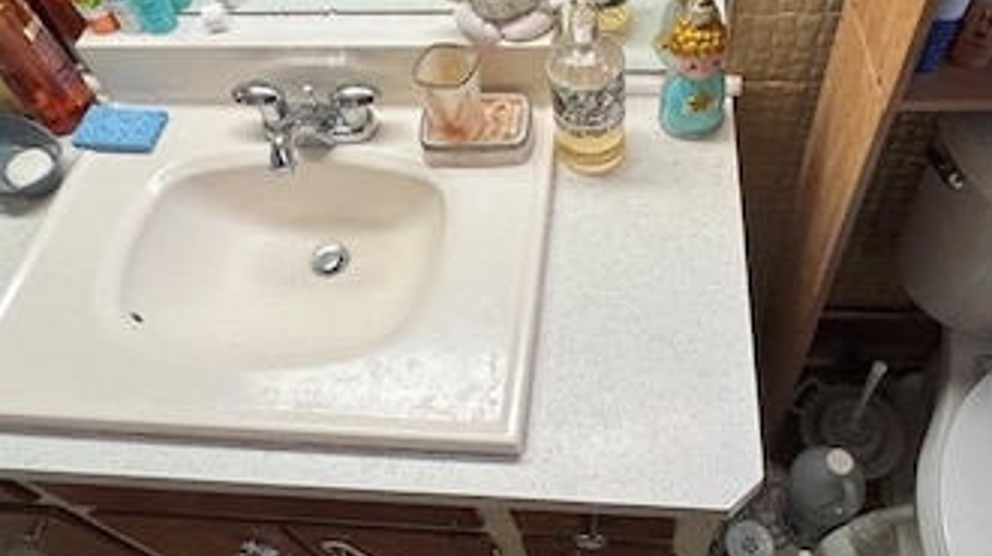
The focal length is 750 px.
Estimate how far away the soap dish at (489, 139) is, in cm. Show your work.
Edge pixels: (418, 130), (533, 129)
True size ≈ 13.0 cm
Apparent size = √((533 - 418)² + (130 - 129)²) = 115 px
Distance from the camera = focal length · true size / apparent size = 750 · 13.0 / 115 = 84.8 cm
